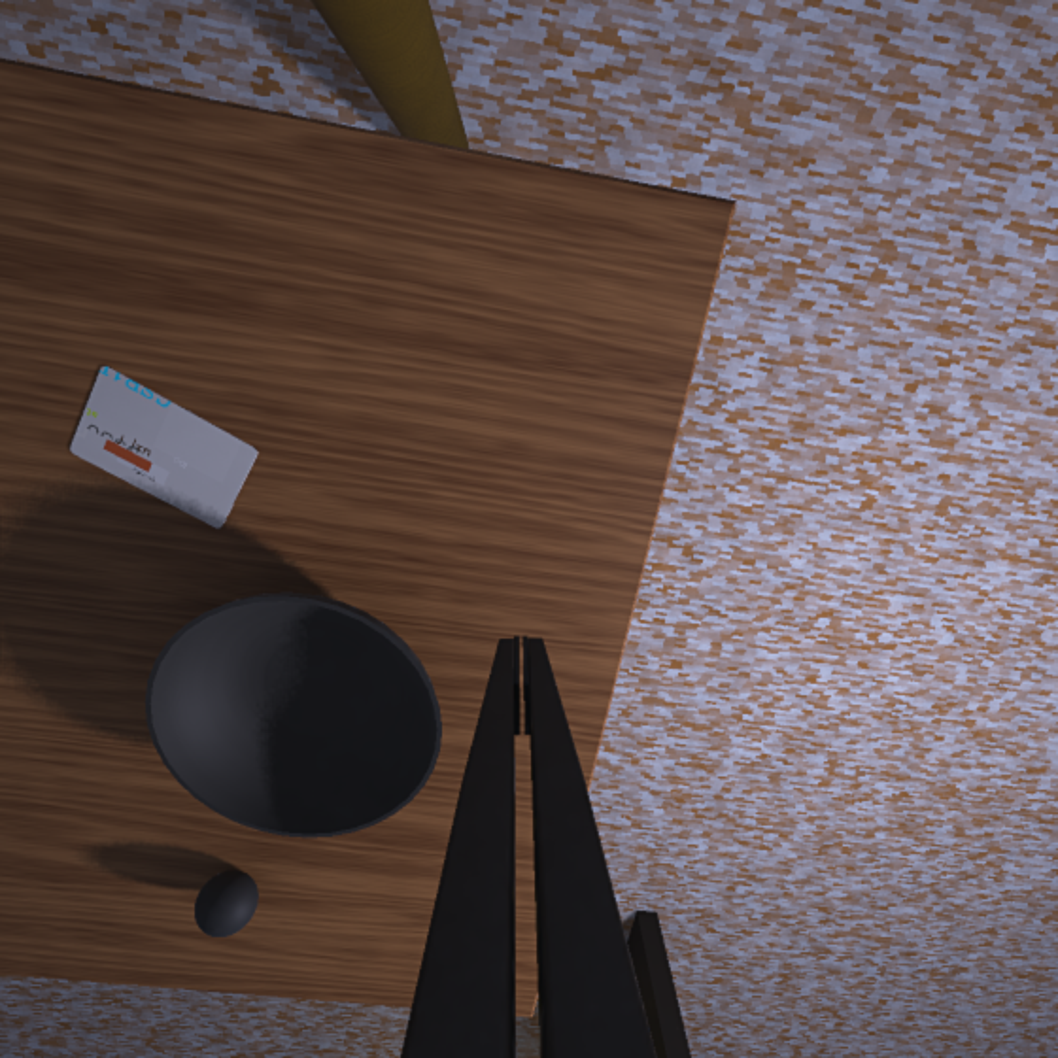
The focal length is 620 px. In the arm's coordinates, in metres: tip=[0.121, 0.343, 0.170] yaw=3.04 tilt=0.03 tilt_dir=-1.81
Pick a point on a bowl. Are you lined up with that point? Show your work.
Bowl: pixel (293, 715)
Where the gripper would land: (516, 479)
Error right in the image ≈ -0.143 m
Error up in the image ≈ -0.151 m
Image right, in the arm's axes = (cos(yaw), sin(yaw)) = (cos(3.04), sin(3.04)) = (-0.995, 0.101)
Image up, in the arm's axes = (-sin(yaw), cos(yaw)) = (-0.101, -0.995)
Move = error right · image right + error up · image up = -0.143 · (-0.995, 0.101) + (-0.151) · (-0.101, -0.995) = (0.158, 0.136) m
Goal = tip + move = (0.121, 0.343) + (0.158, 0.136) = (0.279, 0.479) m
Length of the move = √(0.158² + 0.136²) = 0.208 m
Lined up (within 0.02 m)? 0.208 ≥ 0.02, so no
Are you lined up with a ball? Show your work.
Ball: pixel (225, 904)
Where the gripper would land: (516, 479)
Error right in the image ≈ -0.197 m
Error up in the image ≈ -0.279 m
Image right, in the arm's axes = (cos(yaw), sin(yaw)) = (cos(3.04), sin(3.04)) = (-0.995, 0.101)
Image up, in the arm's axes = (-sin(yaw), cos(yaw)) = (-0.101, -0.995)
Move = error right · image right + error up · image up = -0.197 · (-0.995, 0.101) + (-0.279) · (-0.101, -0.995) = (0.224, 0.258) m
Goal = tip + move = (0.121, 0.343) + (0.224, 0.258) = (0.345, 0.601) m
Length of the move = √(0.224² + 0.258²) = 0.342 m
Lined up (within 0.02 m)? 0.342 ≥ 0.02, so no
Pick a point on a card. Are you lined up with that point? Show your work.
Card: pixel (161, 448)
Where the gripper would land: (516, 479)
Error right in the image ≈ -0.191 m
Error up in the image ≈ 0.021 m
Image right, in the arm's axes = (cos(yaw), sin(yaw)) = (cos(3.04), sin(3.04)) = (-0.995, 0.101)
Image up, in the arm's axes = (-sin(yaw), cos(yaw)) = (-0.101, -0.995)
Move = error right · image right + error up · image up = -0.191 · (-0.995, 0.101) + 0.021 · (-0.101, -0.995) = (0.188, -0.040) m
Goal = tip + move = (0.121, 0.343) + (0.188, -0.040) = (0.309, 0.303) m
Length of the move = √(0.188² + (-0.040)²) = 0.192 m
Lined up (within 0.02 m)? 0.192 ≥ 0.02, so no
